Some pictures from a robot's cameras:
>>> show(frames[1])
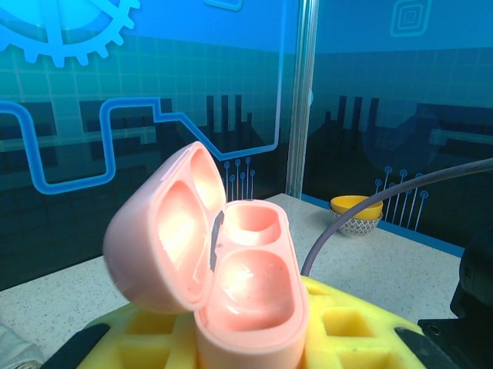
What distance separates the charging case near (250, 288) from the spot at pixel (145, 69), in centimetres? 58.2 cm
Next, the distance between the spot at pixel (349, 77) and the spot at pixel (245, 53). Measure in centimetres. 27.7 cm
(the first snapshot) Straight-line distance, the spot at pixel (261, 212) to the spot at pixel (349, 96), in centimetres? 77.4 cm
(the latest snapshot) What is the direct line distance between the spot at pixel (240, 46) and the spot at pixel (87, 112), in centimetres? 37.9 cm
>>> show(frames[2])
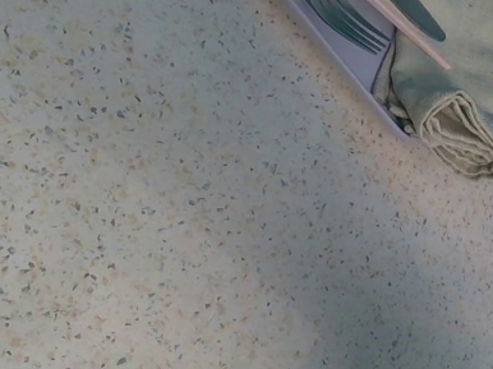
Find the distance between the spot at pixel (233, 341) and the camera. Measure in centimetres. 25.3 cm
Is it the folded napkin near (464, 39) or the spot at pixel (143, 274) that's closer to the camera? The spot at pixel (143, 274)
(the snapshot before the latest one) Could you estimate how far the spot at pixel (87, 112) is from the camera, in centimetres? 50.8 cm
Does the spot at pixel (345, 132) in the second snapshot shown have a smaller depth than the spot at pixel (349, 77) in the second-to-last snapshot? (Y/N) Y
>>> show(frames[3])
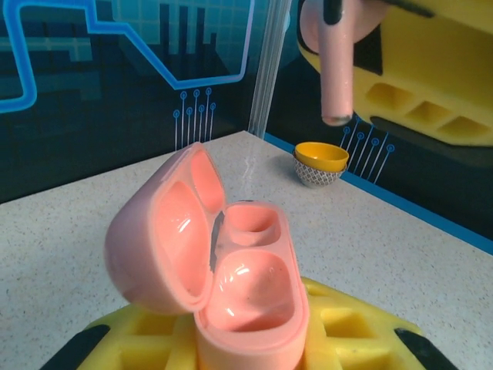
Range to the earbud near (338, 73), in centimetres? 5.4 cm
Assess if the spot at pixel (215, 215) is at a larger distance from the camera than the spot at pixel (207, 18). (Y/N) N
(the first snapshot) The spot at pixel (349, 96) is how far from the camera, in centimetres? 78.1 cm
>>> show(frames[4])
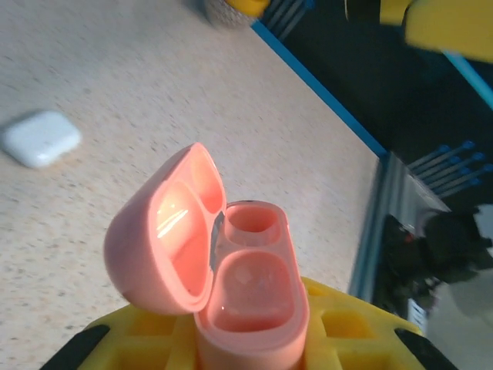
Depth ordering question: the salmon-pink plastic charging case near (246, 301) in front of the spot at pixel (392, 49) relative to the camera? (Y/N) Y
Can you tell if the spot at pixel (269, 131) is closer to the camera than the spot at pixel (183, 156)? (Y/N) N
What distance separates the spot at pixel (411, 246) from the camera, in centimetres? 47.2 cm
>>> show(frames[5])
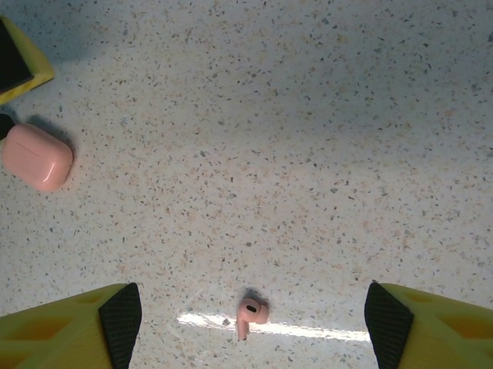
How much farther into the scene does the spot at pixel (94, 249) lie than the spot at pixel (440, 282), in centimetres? 6.2 cm
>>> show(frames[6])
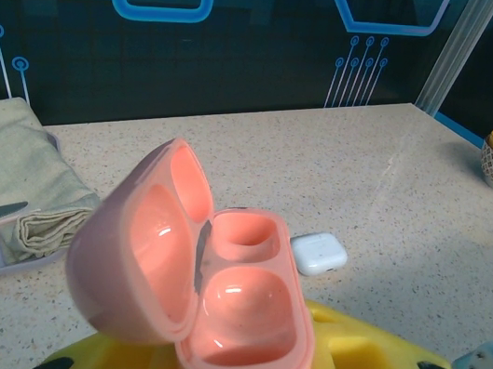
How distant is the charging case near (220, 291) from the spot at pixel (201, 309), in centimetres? 0.5 cm
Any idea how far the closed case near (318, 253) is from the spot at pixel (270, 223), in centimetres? 29.6 cm
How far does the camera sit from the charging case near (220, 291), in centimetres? 6.9 cm
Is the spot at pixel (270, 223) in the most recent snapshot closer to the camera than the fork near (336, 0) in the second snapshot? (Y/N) Y
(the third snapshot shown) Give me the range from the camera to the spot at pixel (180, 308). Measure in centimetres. 5.4 cm
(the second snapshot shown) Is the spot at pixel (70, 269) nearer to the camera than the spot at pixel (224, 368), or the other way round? The spot at pixel (70, 269)
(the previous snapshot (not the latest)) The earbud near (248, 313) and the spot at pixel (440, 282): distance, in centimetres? 12.5 cm
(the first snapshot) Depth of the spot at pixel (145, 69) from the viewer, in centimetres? 56.0 cm
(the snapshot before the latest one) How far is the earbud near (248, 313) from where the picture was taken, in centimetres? 20.5 cm
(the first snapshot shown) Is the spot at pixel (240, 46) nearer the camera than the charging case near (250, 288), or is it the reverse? The charging case near (250, 288)
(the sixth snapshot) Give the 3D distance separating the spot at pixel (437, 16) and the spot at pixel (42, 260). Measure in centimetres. 76.7 cm
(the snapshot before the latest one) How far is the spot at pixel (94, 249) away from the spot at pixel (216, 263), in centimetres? 10.8 cm
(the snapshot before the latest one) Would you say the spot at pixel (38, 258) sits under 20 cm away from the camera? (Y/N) N
